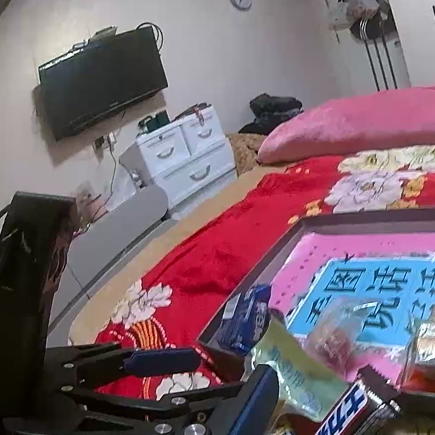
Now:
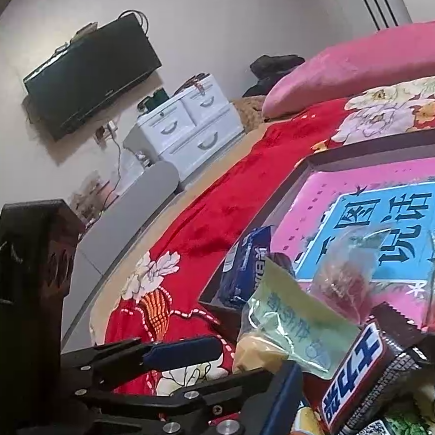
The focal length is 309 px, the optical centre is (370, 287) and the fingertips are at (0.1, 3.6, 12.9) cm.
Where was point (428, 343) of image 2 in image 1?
[401, 398]
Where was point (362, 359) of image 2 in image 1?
[350, 407]
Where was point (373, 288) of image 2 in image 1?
[356, 349]
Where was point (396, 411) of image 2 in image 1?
out of view
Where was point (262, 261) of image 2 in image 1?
[262, 315]
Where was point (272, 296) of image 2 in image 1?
[273, 349]
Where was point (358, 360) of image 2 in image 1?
[346, 408]
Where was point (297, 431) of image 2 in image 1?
out of view
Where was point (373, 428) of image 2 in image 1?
out of view
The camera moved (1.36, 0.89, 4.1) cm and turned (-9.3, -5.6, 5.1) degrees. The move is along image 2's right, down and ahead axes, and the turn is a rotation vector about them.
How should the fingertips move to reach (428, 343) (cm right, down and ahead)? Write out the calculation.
In image 1: (401, 398)
Lens distortion: small
Without the rotation = (401, 398) rotated by (9.3, 5.6, -5.1) degrees = (437, 341)
Shift in x = 437 − 428 = 9 px, too small to triangulate
Estimated depth ≈ 14.3 cm
Right of the camera = (x − centre x) × depth / focal length = (428 − 370) × 14.3 / 309 = 2.7 cm
Down from the camera = (y − centre y) × depth / focal length = (343 − 287) × 14.3 / 309 = 2.6 cm
Offset = (right, down, depth) − fingertips = (2.7, 2.6, 14.3) − (0.1, 3.6, 12.9) = (2.6, -1.0, 1.4) cm
Would the fingertips close on that exact spot? no
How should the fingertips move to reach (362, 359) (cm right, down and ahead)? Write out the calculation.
In image 1: (350, 407)
Lens distortion: small
Without the rotation = (350, 407) rotated by (9.3, 5.6, -5.1) degrees = (389, 352)
Shift in x = 389 − 362 = 27 px
Pixels from centre = 389 − 370 = 19 px
Depth = (focal length × move right − pixels from centre × move ahead) / shift = (309 × 1.36 − 19 × 4.1) / 27 = (420.24 − 77.9) / 27 = 342.34 / 27 = 12.7 cm
Right of the camera = (x − centre x) × depth / focal length = (362 − 370) × 12.7 / 309 = -0.3 cm
Down from the camera = (y − centre y) × depth / focal length = (359 − 287) × 12.7 / 309 = 3.0 cm
Offset = (right, down, depth) − fingertips = (-0.3, 3.0, 12.7) − (0.1, 3.6, 12.9) = (-0.4, -0.6, -0.2) cm
Would the fingertips close on that exact spot? yes
